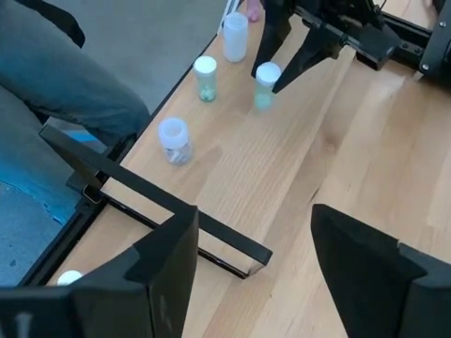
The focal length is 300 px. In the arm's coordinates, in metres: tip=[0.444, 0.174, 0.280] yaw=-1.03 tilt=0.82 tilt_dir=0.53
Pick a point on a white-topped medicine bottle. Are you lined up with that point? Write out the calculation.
White-topped medicine bottle: at (268, 73)
Where the gripper would land if lowered straight down: (239, 286)
Gap right in the picture ≈ 0.029 m
Gap up in the picture ≈ 0.203 m
Picture right, in the arm's axes = (cos(yaw), sin(yaw)) = (cos(-1.03), sin(-1.03)) = (0.515, -0.857)
Picture up, in the arm's axes = (-sin(yaw), cos(yaw)) = (0.857, 0.515)
Move = gap right * picture right + gap up * picture up = 0.029 * (0.515, -0.857) + 0.203 * (0.857, 0.515) = (0.189, 0.080) m
New position = tip + move = (0.444, 0.174) + (0.189, 0.080) = (0.633, 0.254) m
Length of the move = sqrt(0.189^2 + 0.080^2) = 0.205 m
Lined up (within 0.02 m)? 0.205 >= 0.02, so no
